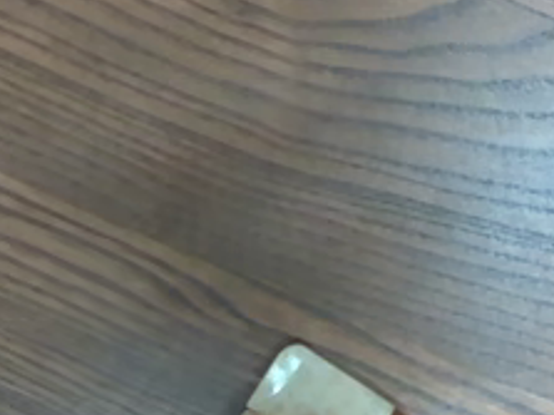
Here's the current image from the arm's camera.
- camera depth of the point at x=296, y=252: 281 millimeters.
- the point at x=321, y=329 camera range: 281 millimeters.
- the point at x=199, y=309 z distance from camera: 285 millimeters.
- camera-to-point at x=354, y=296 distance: 279 millimeters.
